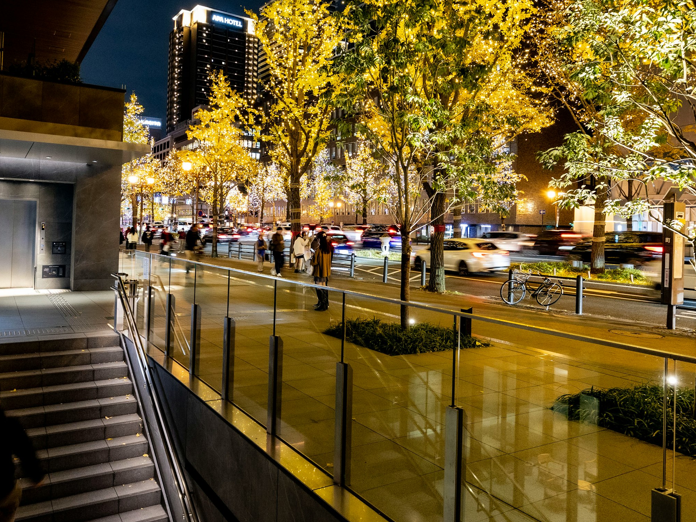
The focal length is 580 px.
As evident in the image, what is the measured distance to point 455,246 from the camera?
2489cm

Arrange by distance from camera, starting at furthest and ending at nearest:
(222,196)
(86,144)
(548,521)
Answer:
(222,196), (86,144), (548,521)

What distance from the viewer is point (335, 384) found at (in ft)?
17.1

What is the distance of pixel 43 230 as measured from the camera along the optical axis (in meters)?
15.4

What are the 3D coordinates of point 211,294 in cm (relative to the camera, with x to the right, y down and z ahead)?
(-184, 42, 773)

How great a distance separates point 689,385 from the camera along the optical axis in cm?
667

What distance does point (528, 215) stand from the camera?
183 feet

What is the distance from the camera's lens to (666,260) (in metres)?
16.4

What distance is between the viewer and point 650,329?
1322 cm

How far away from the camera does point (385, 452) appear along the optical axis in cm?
490

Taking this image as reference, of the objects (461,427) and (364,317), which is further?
(364,317)

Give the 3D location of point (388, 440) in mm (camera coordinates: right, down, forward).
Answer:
(330, 1492, 4982)

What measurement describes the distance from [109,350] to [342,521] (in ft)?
19.7

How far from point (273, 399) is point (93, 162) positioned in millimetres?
11047

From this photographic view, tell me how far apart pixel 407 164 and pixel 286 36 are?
35.3 ft

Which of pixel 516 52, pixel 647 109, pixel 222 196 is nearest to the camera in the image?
pixel 647 109

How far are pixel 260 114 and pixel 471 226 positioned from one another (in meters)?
37.2

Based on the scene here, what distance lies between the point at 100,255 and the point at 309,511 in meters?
12.5

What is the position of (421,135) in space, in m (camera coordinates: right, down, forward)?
(1.22, -2.15, 9.59)

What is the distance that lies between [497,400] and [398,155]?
6661mm

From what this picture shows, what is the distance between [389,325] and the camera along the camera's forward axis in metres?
9.38

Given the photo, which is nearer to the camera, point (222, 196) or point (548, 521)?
point (548, 521)
